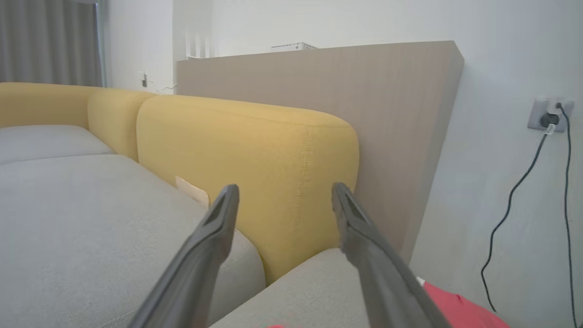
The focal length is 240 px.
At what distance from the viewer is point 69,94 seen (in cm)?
189.1

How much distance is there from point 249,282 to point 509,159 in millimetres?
863

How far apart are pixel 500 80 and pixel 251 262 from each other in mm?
922

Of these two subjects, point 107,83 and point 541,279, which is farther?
point 107,83

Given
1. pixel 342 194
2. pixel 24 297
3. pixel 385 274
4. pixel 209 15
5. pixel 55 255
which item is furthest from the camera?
pixel 209 15

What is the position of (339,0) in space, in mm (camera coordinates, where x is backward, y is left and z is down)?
(-1061, -208, -718)

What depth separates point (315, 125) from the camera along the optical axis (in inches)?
23.89

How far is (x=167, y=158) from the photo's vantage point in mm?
1018

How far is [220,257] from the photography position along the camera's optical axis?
7.9cm

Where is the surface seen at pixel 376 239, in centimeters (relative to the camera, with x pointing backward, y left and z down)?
(-7.5, -2.7, 2.4)

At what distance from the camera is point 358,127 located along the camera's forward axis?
788 millimetres

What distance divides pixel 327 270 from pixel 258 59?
0.896m

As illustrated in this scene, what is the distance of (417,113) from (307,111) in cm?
30.4

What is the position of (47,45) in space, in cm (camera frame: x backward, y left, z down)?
(-230.9, 254.6, -124.1)

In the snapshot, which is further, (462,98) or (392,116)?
(462,98)

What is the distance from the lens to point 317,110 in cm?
88.2

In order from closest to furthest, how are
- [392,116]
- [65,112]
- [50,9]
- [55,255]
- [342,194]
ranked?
[342,194]
[55,255]
[392,116]
[65,112]
[50,9]

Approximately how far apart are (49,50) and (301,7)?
9.393 ft

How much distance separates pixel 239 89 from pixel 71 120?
1.804m

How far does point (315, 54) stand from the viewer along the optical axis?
86.1 centimetres

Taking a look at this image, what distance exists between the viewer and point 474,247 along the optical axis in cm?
83.7

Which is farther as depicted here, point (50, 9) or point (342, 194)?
point (50, 9)

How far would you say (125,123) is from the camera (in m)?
1.287
